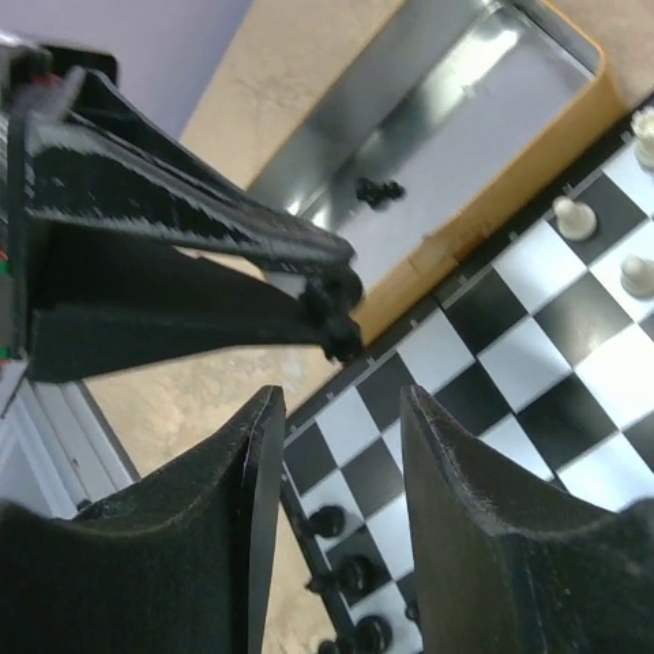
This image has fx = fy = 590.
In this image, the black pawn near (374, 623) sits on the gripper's right.
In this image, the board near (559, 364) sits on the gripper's right.
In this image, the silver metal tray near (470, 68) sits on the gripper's right.
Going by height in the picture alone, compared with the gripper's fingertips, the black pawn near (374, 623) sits lower.
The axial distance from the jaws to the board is 6.9 centimeters.
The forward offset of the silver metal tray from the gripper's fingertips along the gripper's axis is 23.7 centimeters.
